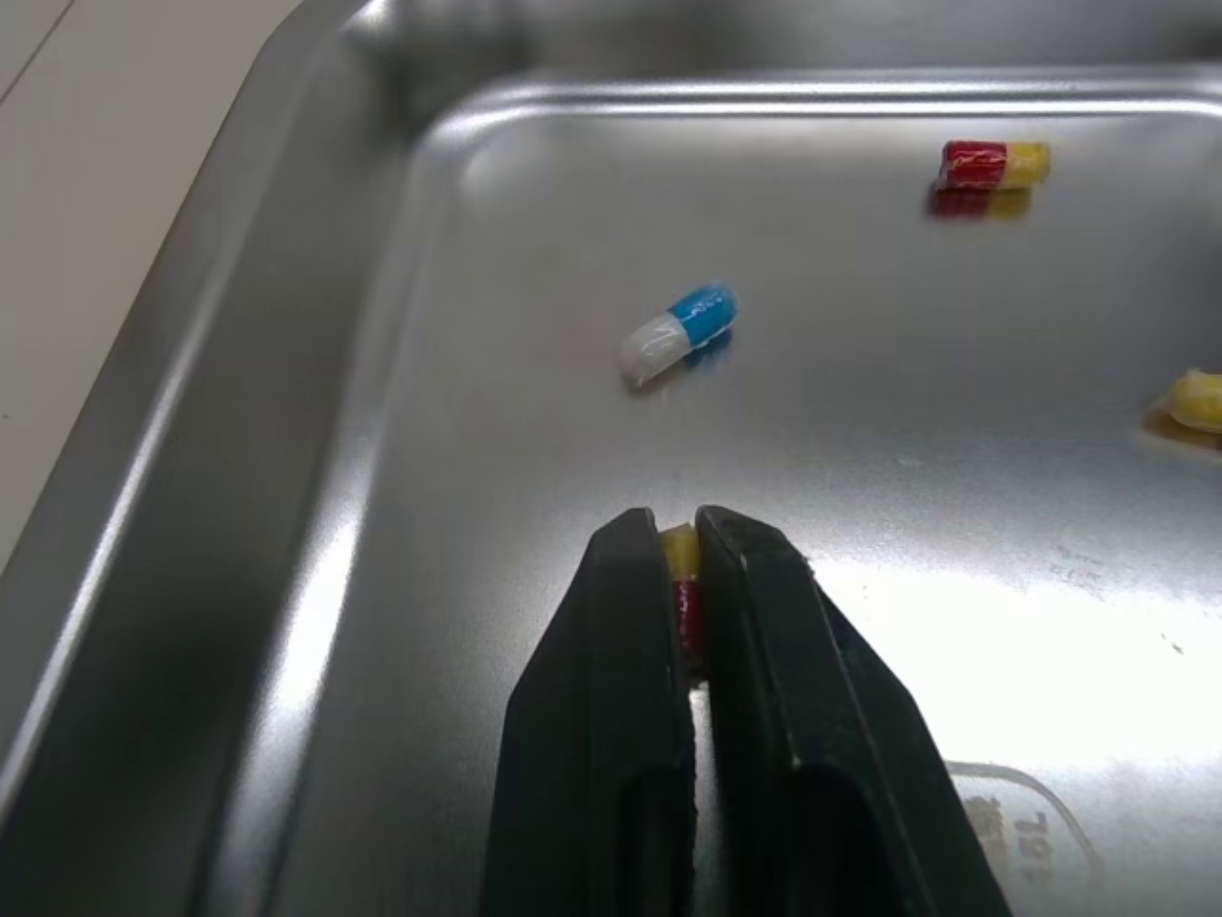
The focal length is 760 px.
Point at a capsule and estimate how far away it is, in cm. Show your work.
Pixel: (707, 310)
Edge pixels: (623, 371), (733, 294)
Apparent size = sqrt((733 - 623)^2 + (371 - 294)^2) = 134 px
Actual size ≈ 2.1 cm
Depth = focal length * actual size / apparent size = 760 * 2.1 / 134 = 11.9 cm
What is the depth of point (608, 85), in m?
0.146
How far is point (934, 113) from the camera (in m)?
0.142
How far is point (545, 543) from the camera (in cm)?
10.9
